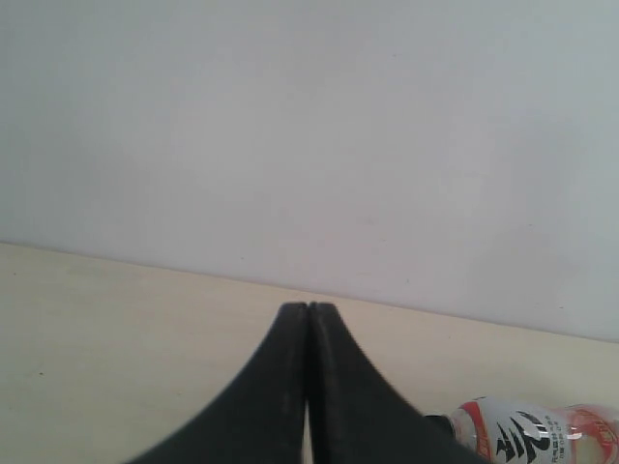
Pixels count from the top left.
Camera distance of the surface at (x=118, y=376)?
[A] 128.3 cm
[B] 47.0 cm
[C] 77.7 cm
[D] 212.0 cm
B
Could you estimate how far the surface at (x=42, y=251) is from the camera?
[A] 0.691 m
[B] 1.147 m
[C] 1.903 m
A
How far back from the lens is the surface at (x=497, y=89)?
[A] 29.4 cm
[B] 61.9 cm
B
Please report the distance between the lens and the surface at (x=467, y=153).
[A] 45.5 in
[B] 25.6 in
B
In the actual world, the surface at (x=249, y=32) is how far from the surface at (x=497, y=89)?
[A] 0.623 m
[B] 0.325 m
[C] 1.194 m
B
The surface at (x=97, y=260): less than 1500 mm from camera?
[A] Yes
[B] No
A
